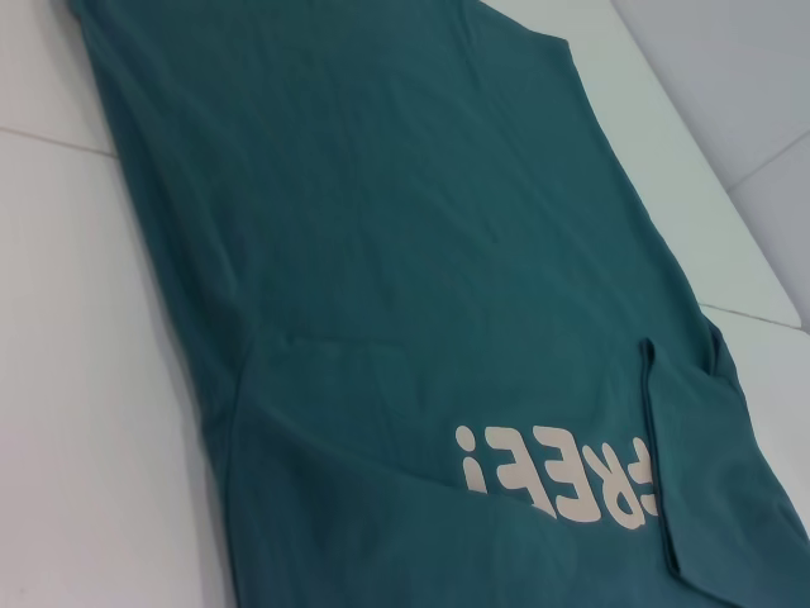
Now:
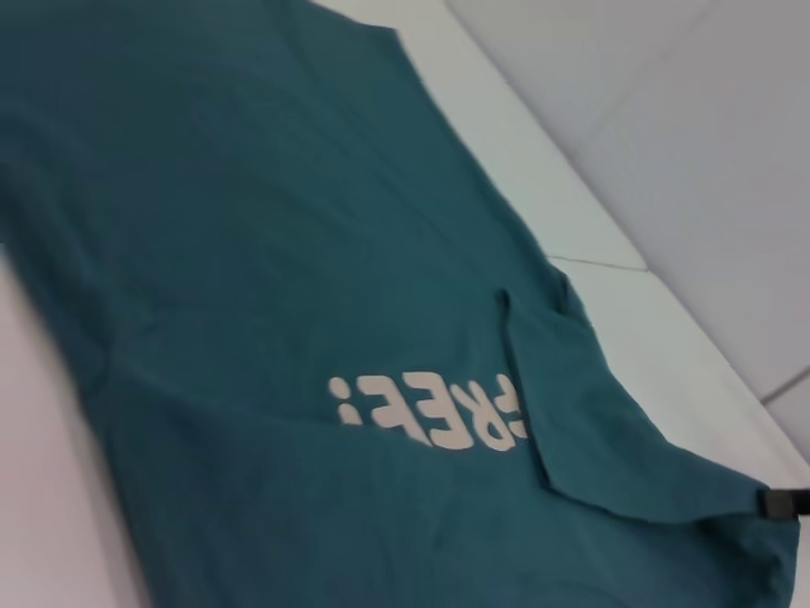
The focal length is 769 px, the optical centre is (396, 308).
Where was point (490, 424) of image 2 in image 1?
[620, 496]
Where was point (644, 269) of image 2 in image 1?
[799, 327]
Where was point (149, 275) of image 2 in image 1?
[287, 296]
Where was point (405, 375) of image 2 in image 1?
[536, 430]
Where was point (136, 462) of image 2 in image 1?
[251, 511]
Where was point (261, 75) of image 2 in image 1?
[421, 83]
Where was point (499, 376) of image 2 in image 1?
[634, 440]
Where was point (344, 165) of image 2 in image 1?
[494, 186]
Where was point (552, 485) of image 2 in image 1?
[681, 574]
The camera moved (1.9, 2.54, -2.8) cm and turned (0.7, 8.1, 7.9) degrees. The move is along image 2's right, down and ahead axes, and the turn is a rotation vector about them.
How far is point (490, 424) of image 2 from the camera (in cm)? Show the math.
In image 1: (620, 496)
Lens distortion: small
Without the rotation = (620, 496) rotated by (-0.7, -8.1, -7.9) degrees = (530, 475)
Shift in y = 475 - 424 = 51 px
Pixels from centre = 475 - 308 = 167 px
Depth = (focal length · move down - pixels from centre · move ahead) / shift = (769 · 2.54 - 167 · (-2.8)) / 51 = (1953.26 - (-467.6)) / 51 = 2420.86 / 51 = 47.5 cm
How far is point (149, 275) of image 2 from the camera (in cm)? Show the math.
In image 1: (287, 296)
Lens distortion: small
Without the rotation = (287, 296) rotated by (-0.7, -8.1, -7.9) degrees = (173, 328)
Shift in y = 328 - 275 = 53 px
Pixels from centre = 328 - 308 = 20 px
Depth = (focal length · move down - pixels from centre · move ahead) / shift = (769 · 2.54 - 20 · (-2.8)) / 53 = (1953.26 - (-56)) / 53 = 2009.26 / 53 = 37.9 cm
